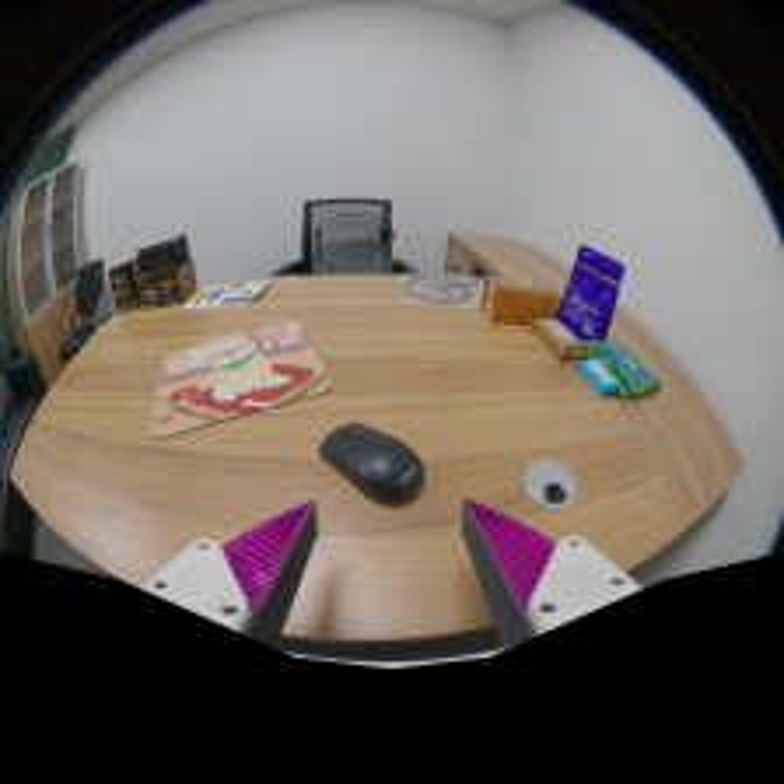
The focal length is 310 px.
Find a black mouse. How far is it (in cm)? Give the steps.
Pixel: (376, 463)
Edge pixels: (354, 484), (393, 440)
Size in pixels = √((393 - 354)² + (484 - 440)²) = 59 px
True size ≈ 5.6 cm
Distance = focal length × true size / size in pixels = 310 × 5.6 / 59 = 29.4 cm
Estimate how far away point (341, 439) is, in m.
0.303
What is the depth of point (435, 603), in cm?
19.8
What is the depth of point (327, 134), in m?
1.243
